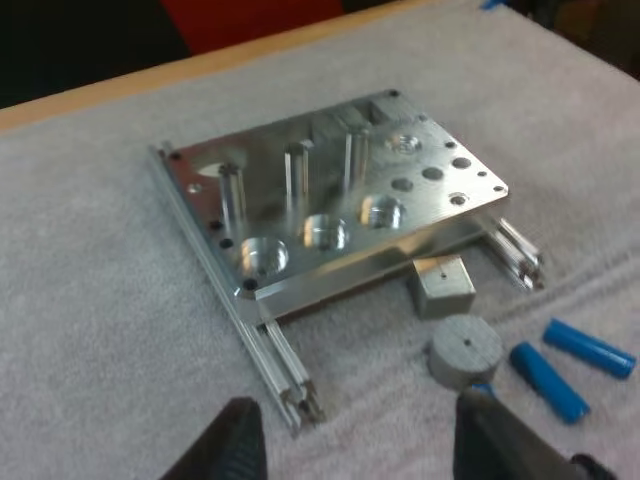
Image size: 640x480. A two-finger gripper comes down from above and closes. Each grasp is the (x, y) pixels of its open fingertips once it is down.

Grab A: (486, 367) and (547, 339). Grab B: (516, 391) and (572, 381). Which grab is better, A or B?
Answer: B

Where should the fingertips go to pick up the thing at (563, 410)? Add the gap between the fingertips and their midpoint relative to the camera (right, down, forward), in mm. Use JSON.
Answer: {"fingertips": [[524, 397], [565, 374]], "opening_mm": 39, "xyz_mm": [152, 97, 439]}

